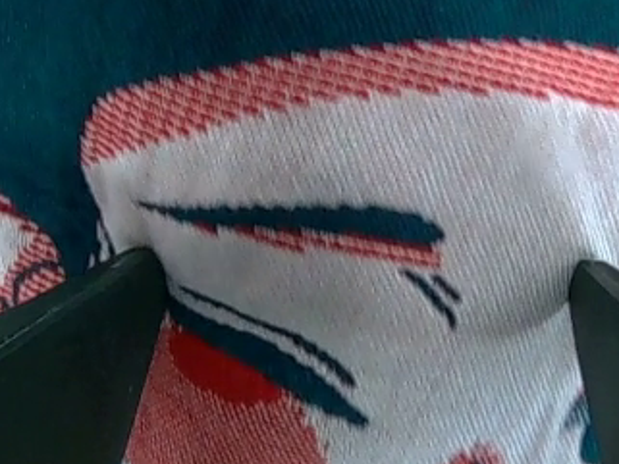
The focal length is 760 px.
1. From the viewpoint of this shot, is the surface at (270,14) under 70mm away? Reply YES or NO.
NO.
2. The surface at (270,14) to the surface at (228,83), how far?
About 14mm.
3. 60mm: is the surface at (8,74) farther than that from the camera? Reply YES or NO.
YES.
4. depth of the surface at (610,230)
About 142mm.
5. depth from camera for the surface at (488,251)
About 141mm.
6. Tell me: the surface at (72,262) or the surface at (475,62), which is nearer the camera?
The surface at (475,62).
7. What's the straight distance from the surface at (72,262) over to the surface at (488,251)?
About 80mm.
